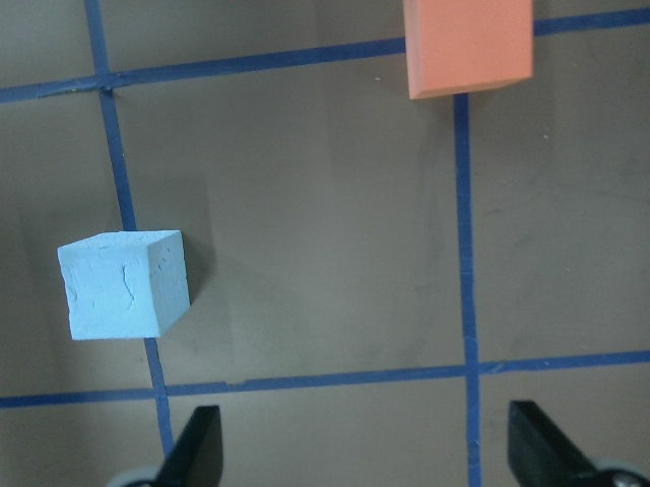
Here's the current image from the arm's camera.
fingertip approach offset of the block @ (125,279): 0.136 m.
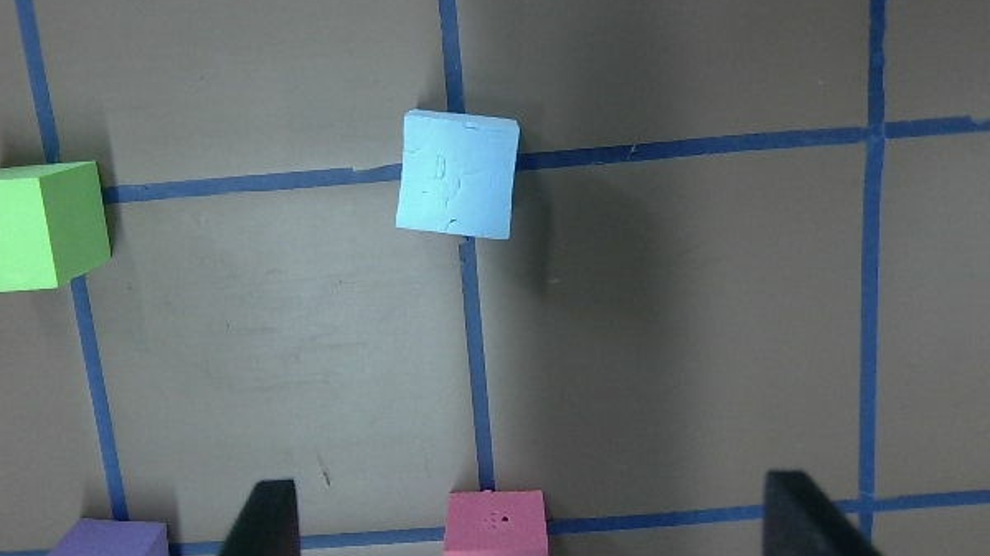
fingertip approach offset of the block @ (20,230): 0.237 m.
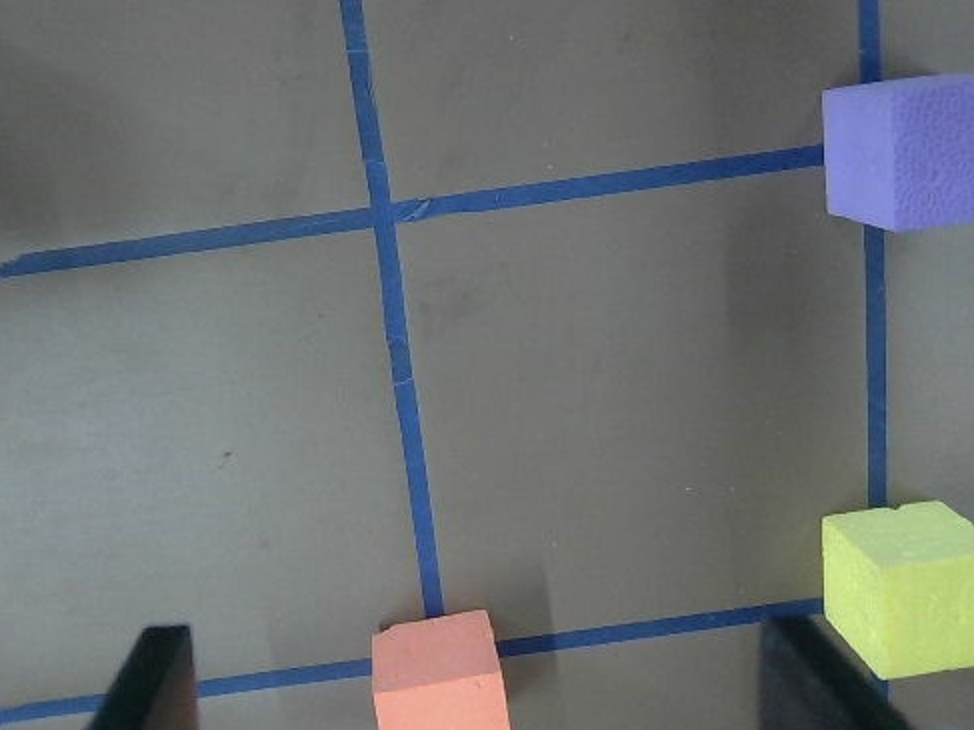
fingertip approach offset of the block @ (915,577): 0.257 m.
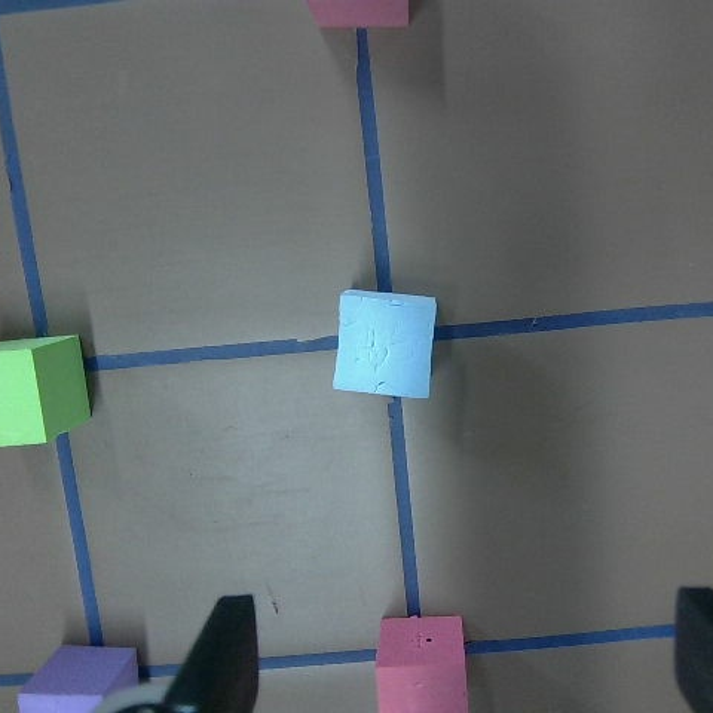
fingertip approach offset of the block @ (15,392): 0.261 m.
